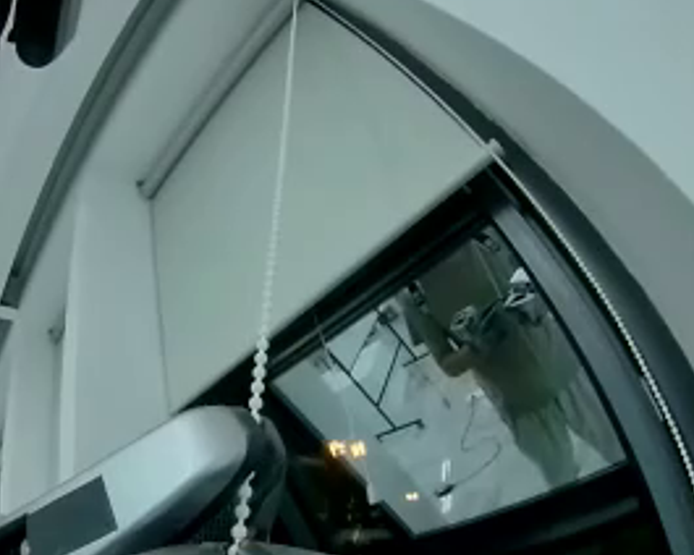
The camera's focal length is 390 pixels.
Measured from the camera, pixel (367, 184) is 67.1 centimeters away.
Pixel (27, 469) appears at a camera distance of 104.8 centimeters.
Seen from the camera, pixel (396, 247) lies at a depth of 65.1 centimeters.
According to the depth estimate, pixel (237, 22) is 99.1 centimeters from the camera.
